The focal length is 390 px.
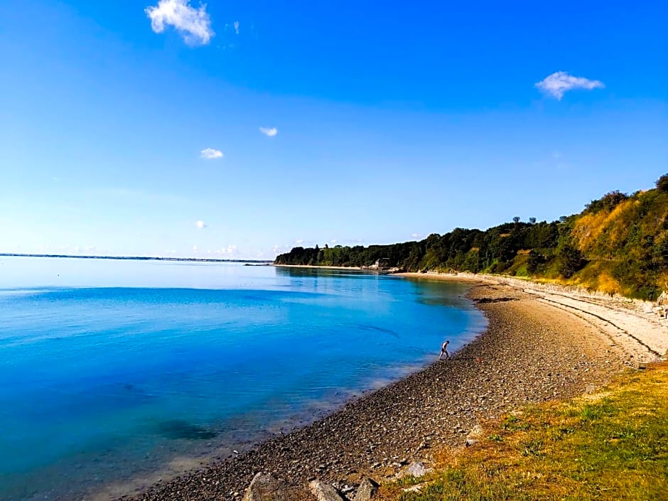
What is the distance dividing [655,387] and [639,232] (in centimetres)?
5638

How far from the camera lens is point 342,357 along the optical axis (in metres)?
27.7

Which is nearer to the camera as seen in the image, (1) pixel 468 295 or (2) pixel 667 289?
(2) pixel 667 289

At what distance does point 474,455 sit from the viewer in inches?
406

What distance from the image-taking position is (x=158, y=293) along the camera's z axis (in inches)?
3056

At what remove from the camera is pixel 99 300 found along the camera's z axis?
6178 cm

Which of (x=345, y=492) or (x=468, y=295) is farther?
(x=468, y=295)

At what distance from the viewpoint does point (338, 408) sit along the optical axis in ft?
56.7

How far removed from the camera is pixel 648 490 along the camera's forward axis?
7.39 metres

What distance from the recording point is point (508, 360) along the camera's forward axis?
2381cm

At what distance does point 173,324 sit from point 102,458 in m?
30.3

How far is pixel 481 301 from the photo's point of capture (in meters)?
62.7

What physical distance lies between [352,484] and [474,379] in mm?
12214

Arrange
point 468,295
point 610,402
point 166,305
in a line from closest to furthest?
1. point 610,402
2. point 166,305
3. point 468,295

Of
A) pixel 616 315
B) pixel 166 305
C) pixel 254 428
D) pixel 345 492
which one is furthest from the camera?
pixel 166 305

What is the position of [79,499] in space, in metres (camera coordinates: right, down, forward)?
(-7.00, 6.85, 10.79)

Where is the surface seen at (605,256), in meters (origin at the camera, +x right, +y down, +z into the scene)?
(45.04, 1.06, 65.06)

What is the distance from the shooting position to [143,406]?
60.2 feet

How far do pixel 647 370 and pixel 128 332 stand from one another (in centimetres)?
3891

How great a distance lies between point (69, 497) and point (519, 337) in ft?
99.1

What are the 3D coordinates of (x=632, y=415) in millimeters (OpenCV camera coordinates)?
(8576, 4743, 11266)

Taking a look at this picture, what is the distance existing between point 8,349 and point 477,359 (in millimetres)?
33802
